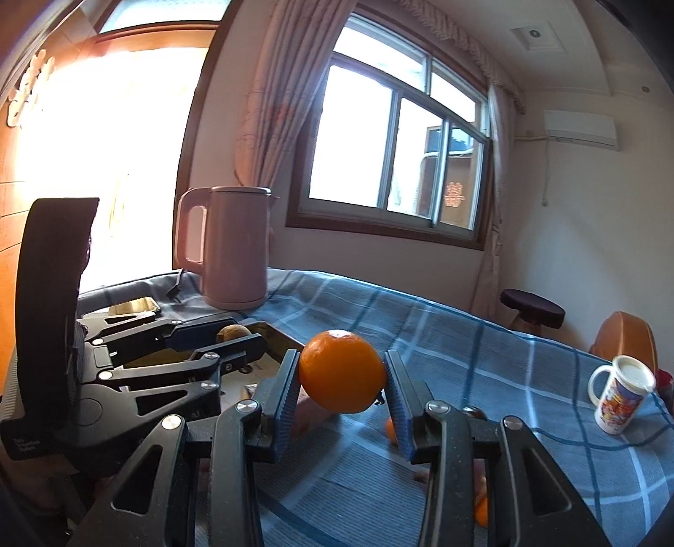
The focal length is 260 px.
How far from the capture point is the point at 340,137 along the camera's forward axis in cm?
127.2

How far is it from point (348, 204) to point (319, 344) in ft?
4.559

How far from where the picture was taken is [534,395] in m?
0.282

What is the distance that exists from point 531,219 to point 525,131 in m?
0.925

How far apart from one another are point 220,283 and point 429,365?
383 millimetres

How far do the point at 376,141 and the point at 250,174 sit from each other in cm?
84.9

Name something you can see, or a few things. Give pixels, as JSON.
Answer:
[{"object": "printed mug", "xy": [621, 393]}]

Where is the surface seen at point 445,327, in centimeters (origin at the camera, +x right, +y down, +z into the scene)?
(17.8, 6.3, 40.6)

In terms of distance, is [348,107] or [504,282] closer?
[348,107]

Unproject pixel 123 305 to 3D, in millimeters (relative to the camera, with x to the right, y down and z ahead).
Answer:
(-400, 28, 355)

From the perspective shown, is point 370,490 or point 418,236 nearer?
point 370,490

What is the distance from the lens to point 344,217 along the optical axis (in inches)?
54.67

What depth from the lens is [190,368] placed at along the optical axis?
10.9cm

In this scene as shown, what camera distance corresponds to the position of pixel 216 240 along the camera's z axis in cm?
42.9

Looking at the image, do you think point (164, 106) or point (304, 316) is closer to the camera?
point (304, 316)

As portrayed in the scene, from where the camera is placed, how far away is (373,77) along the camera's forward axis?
1.182 meters

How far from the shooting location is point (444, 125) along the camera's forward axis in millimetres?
1566

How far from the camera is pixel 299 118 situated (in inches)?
37.03
